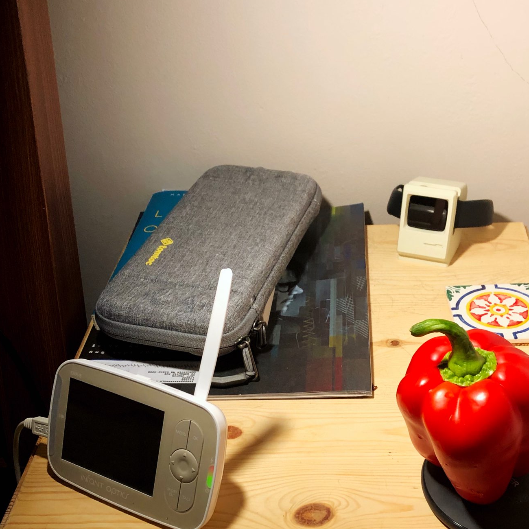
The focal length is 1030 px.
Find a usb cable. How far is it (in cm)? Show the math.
Pixel: (34, 428)
Opposite edges: (16, 482), (38, 417)
Apparent size = sqrt((38 - 16)^2 + (482 - 417)^2) = 69 px
Physical size ≈ 4.7 cm
Distance = focal length * physical size / apparent size = 1030 * 4.7 / 69 = 70.2 cm
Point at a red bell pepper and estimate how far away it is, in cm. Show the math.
Pixel: (477, 408)
Opposite edges: (431, 318), (509, 482)
Apparent size = sqrt((509 - 431)^2 + (482 - 318)^2) = 182 px
Physical size ≈ 10.7 cm
Distance = focal length * physical size / apparent size = 1030 * 10.7 / 182 = 60.6 cm
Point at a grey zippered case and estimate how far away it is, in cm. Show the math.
Pixel: (207, 247)
Opposite edges: (121, 339), (308, 176)
Apparent size = sqrt((308 - 121)^2 + (339 - 176)^2) = 248 px
Physical size ≈ 19.4 cm
Distance = focal length * physical size / apparent size = 1030 * 19.4 / 248 = 80.6 cm
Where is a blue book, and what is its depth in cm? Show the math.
Pixel: (148, 223)
Opposite edges: (110, 278), (173, 191)
Apparent size = sqrt((173 - 110)^2 + (278 - 191)^2) = 107 px
Physical size ≈ 9.5 cm
Distance = focal length * physical size / apparent size = 1030 * 9.5 / 107 = 91.4 cm
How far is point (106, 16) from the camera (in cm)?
88.1
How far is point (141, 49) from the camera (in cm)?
89.9
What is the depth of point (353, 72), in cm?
90.0
